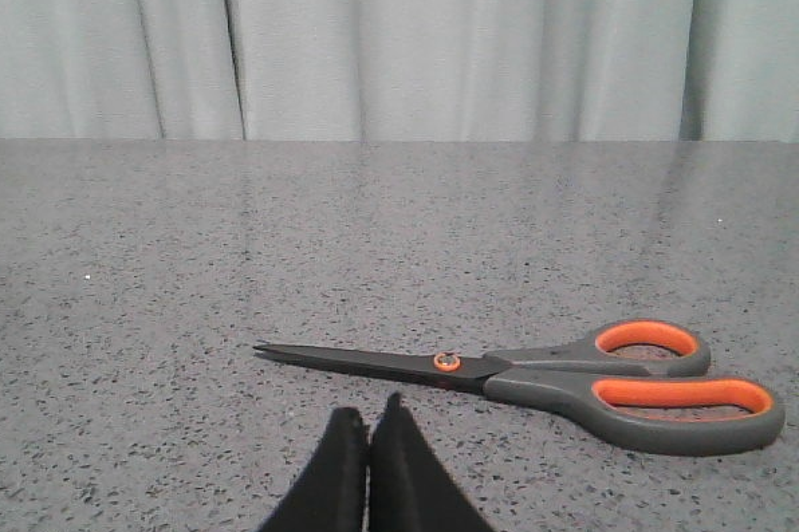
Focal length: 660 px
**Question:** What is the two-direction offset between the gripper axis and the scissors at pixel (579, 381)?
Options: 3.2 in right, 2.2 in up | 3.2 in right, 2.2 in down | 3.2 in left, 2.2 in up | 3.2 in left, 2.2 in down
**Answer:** 3.2 in right, 2.2 in down

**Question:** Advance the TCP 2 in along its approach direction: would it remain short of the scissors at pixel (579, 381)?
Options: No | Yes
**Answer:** Yes

